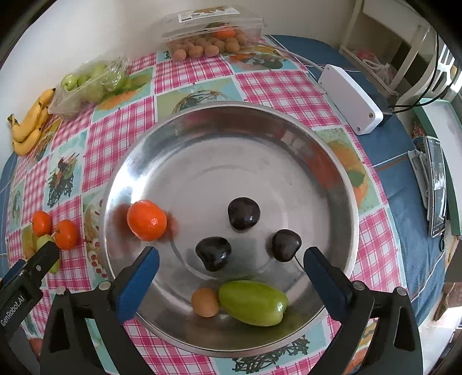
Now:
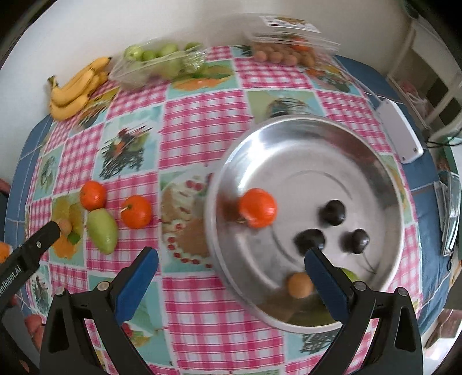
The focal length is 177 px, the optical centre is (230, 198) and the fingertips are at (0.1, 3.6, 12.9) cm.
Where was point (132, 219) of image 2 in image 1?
[61, 242]
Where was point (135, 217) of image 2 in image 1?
[64, 239]
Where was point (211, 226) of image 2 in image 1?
[104, 245]
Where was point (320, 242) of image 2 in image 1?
[224, 251]
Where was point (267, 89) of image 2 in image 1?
[178, 88]
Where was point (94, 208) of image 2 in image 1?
[41, 235]
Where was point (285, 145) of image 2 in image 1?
[184, 144]
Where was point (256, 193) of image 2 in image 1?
[138, 206]
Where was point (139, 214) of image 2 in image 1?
[66, 236]
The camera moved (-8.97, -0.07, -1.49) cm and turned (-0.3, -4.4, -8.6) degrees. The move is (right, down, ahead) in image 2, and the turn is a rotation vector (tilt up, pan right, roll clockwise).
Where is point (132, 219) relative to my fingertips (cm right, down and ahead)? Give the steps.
In image 1: (61, 242)
Lens distortion: too large to triangulate
Depth ~ 15.8 cm
Right of the camera ~ -9.9 cm
Down from the camera ~ 2.2 cm
Offset = (right, down, depth) - fingertips = (-9.9, 2.2, 15.8) - (0.1, 3.6, 12.9) = (-10.0, -1.4, 2.9) cm
Would the fingertips close on that exact spot? no
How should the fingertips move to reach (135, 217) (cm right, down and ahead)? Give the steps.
In image 1: (64, 239)
Lens distortion: too large to triangulate
Depth ~ 15.8 cm
Right of the camera ~ -9.4 cm
Down from the camera ~ 1.9 cm
Offset = (right, down, depth) - fingertips = (-9.4, 1.9, 15.8) - (0.1, 3.6, 12.9) = (-9.5, -1.7, 2.9) cm
Would the fingertips close on that exact spot? no
